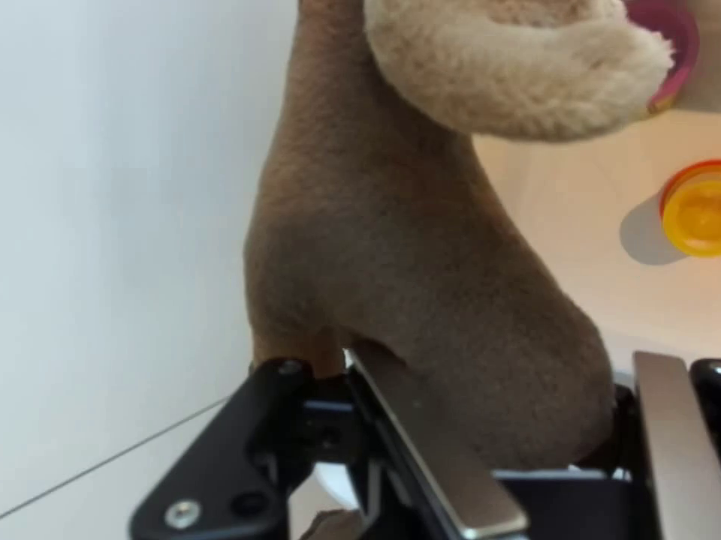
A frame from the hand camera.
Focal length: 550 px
Is distance camera to the spot at pixel x=128, y=348 smaller than 40 in?
Yep.
Is distance camera to the yellow-lidded tub @ x=709, y=217 smaller than 20 in?
Yep.
Is distance camera to the spot at pixel x=98, y=379 smaller than 40 in?
Yep.
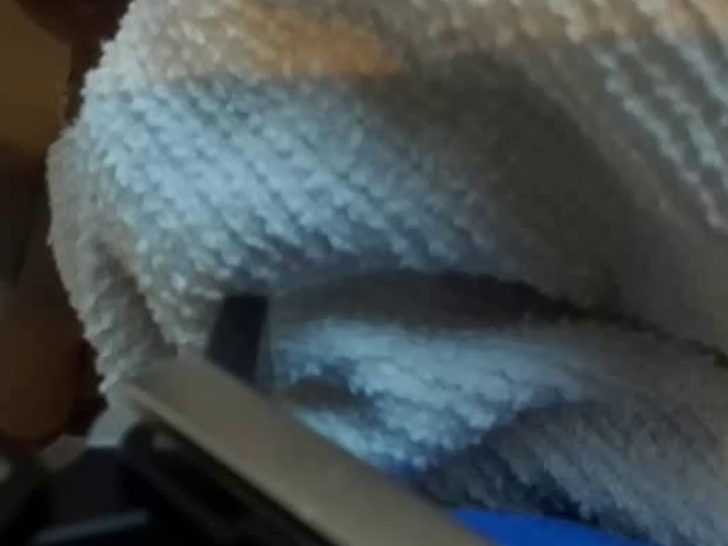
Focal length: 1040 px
Is distance camera to the spot at pixel x=484, y=143 smaller than 3 in?
Nope.
Is distance camera to the spot at pixel x=432, y=210 smaller than 11 in?
Yep.
Is distance camera to the spot at pixel x=37, y=541 smaller than 9 in?
Yep.
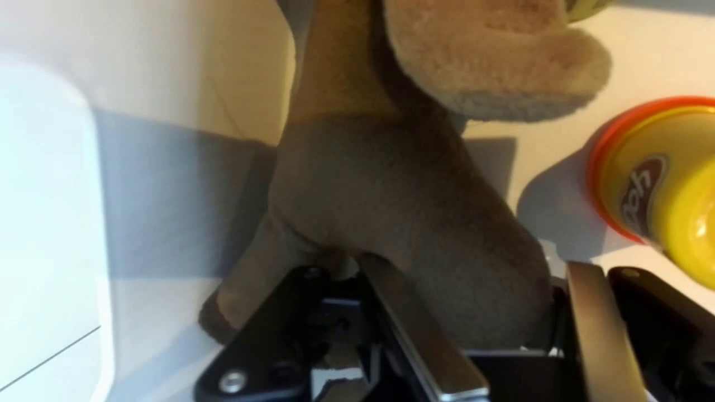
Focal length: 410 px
Is distance camera to the yellow Play-Doh tub @ x=670, y=178 smaller than 5.6 in?
Yep.
Is distance camera to the spot at pixel x=319, y=302 smaller than 2 in?
Nope.
Is distance camera to the spot at pixel x=414, y=115 smaller than 9 in?
Yep.
